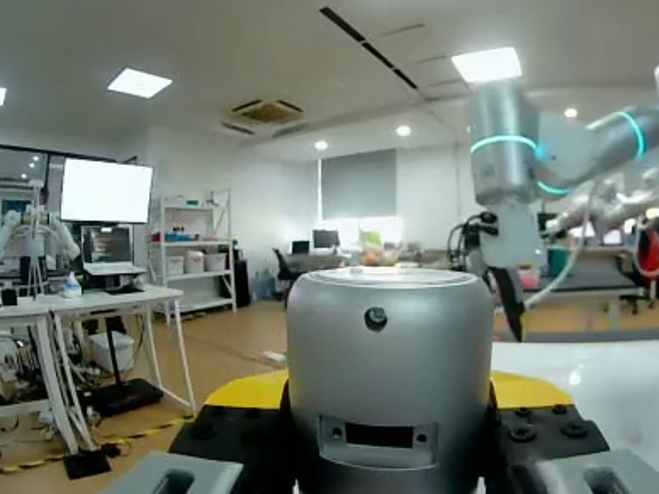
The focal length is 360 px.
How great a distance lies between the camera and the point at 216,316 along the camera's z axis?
4.520 metres

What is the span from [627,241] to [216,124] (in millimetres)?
5848

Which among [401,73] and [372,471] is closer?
[372,471]

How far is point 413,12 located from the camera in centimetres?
218.9

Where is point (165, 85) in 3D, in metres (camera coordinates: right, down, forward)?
(-1.803, -1.623, 3.250)

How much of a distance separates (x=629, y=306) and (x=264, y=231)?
5.281m

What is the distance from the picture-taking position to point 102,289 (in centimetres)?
182.4

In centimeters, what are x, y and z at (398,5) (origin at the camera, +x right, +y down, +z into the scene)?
(42.5, -172.4, 212.4)

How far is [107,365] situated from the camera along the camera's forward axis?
230.6cm

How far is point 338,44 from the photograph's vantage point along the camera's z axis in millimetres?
2722

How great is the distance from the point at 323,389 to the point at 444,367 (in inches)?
1.07

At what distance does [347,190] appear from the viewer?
18.670 feet

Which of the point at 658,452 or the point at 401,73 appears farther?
the point at 401,73

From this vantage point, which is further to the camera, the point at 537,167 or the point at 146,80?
the point at 146,80

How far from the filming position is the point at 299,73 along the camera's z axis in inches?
128.95

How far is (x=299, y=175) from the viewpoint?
604.5 cm

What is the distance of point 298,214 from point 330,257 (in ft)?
3.162

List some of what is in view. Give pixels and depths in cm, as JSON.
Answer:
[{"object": "inspection probe", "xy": [391, 445], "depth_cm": 7.4}]
